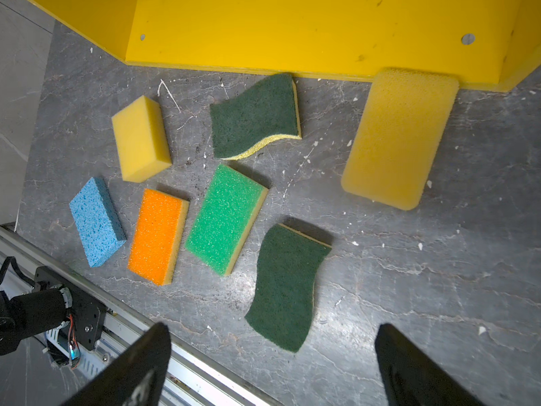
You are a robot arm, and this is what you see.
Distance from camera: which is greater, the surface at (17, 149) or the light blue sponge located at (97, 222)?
The more distant is the surface at (17, 149).
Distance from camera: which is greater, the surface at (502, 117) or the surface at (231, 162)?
The more distant is the surface at (231, 162).
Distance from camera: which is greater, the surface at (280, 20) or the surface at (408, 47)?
The more distant is the surface at (280, 20).
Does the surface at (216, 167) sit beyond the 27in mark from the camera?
nope
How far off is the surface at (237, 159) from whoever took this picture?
Close to 12in.
